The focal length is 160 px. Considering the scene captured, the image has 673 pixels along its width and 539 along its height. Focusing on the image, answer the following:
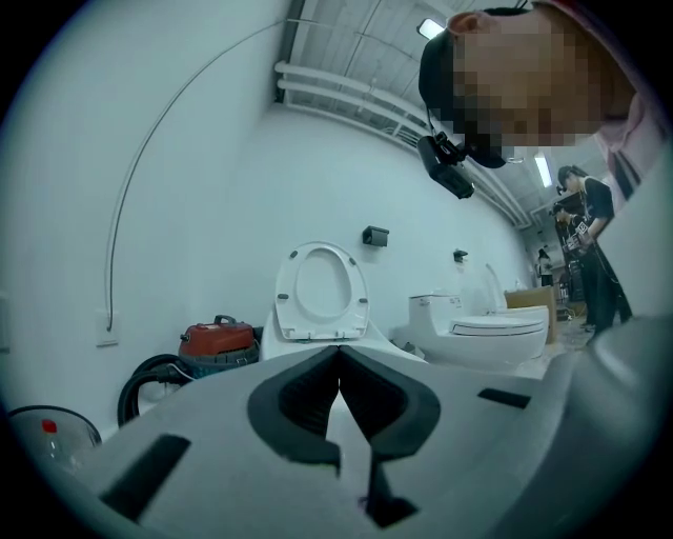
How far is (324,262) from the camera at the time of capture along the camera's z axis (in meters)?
0.700

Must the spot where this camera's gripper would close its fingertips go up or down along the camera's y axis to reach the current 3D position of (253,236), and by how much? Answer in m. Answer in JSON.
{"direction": "up", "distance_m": 0.259}

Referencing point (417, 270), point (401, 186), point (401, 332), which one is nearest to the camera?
point (401, 332)

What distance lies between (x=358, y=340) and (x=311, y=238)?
713mm

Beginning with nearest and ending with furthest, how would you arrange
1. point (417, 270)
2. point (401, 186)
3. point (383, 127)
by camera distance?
point (417, 270) → point (401, 186) → point (383, 127)

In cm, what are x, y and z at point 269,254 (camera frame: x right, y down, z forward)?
(-41.4, -9.1, 93.0)

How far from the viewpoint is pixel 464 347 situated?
58.1 cm

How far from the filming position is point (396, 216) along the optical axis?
1.339 metres

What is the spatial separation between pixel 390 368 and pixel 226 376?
0.283 ft

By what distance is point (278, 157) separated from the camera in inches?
43.44

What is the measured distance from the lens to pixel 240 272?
0.848m

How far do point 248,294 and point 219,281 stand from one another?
0.632 feet

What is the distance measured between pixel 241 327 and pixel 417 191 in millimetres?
1951

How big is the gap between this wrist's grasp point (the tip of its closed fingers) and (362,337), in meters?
0.523

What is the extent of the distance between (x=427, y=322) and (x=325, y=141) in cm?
174.2

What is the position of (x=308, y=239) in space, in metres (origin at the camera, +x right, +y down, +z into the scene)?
(-0.189, -0.196, 1.031)

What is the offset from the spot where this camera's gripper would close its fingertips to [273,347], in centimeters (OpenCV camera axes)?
(-19.9, 18.5, 32.3)

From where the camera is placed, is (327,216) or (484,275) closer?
(327,216)

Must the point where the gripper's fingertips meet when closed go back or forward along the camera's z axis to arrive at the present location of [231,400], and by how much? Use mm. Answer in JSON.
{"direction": "back", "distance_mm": 62}

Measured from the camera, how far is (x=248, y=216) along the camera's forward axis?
3.065 feet

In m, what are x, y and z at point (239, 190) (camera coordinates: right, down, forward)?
(-0.688, -0.556, 0.947)

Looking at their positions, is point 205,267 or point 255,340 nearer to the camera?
point 255,340

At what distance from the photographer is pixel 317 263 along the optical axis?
0.685 m

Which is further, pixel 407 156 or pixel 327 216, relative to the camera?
pixel 407 156

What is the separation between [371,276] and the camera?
1121 millimetres

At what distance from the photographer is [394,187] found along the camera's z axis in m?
1.425

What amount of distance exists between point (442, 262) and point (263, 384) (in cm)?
173.2
